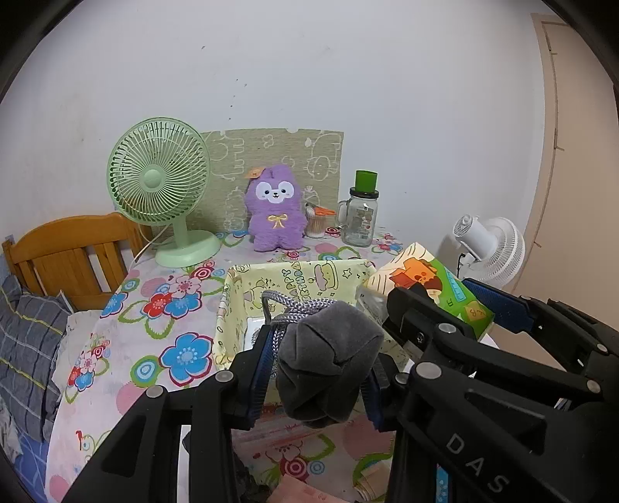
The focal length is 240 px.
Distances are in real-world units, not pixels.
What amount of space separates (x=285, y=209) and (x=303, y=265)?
0.256 m

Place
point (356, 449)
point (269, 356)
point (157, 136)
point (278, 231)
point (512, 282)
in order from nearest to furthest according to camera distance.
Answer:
point (269, 356), point (356, 449), point (157, 136), point (278, 231), point (512, 282)

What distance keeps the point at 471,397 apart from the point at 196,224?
2.299 ft

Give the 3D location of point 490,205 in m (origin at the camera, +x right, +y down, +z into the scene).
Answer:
(0.773, -0.281, 0.789)

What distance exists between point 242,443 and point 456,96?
1005mm

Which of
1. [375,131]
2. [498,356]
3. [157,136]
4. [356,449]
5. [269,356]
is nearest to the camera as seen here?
[498,356]

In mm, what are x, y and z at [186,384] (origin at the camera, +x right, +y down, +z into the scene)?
(-159, 144, 246)

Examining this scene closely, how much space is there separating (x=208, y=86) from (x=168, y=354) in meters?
0.605

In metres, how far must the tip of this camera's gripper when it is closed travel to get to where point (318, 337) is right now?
0.057

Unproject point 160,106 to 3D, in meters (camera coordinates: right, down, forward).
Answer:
(-0.395, -0.428, 0.413)

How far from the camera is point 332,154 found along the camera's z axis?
595mm

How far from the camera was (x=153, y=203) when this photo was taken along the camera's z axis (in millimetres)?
356

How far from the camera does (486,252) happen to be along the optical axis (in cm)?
64.7

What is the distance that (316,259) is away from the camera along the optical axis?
0.530 meters

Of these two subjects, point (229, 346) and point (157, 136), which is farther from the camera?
point (157, 136)

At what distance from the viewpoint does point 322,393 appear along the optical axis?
7.9 cm

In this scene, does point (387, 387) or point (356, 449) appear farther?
point (356, 449)

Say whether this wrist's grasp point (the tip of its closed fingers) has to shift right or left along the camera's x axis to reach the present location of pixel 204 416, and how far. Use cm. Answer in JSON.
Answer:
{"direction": "left", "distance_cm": 3.1}

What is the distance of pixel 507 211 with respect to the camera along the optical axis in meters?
0.823

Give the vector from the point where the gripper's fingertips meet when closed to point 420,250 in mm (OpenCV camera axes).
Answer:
(67, -47, 5)

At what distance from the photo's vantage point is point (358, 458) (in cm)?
18.5

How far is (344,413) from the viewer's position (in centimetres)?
8.4

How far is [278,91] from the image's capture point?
18.71 inches

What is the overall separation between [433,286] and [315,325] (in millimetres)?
78

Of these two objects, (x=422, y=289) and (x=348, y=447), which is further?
(x=348, y=447)

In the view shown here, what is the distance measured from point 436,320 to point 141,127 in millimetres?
482

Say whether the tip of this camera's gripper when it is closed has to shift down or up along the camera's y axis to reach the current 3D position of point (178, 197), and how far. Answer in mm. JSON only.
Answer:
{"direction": "up", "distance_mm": 170}
